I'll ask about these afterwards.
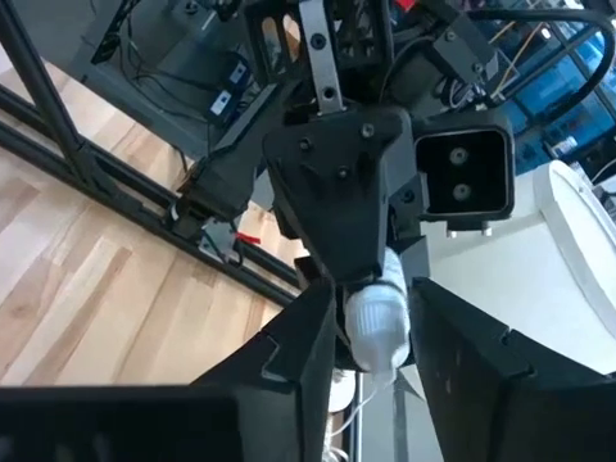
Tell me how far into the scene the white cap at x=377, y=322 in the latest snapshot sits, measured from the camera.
10.7 cm
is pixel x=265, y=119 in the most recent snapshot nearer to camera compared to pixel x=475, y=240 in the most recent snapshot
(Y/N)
N
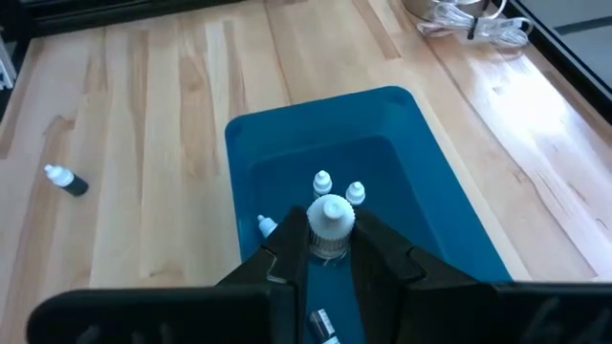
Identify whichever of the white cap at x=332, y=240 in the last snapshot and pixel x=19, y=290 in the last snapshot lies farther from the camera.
pixel x=19, y=290 in the last snapshot
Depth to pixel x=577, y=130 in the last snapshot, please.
35.6 cm
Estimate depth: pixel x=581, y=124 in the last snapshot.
36.0 cm
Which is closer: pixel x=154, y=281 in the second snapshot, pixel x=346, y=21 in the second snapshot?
pixel x=154, y=281 in the second snapshot
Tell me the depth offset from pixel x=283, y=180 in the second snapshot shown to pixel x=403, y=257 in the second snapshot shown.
-26.7 cm
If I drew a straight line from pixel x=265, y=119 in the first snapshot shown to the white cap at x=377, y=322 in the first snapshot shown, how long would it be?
44.7 cm
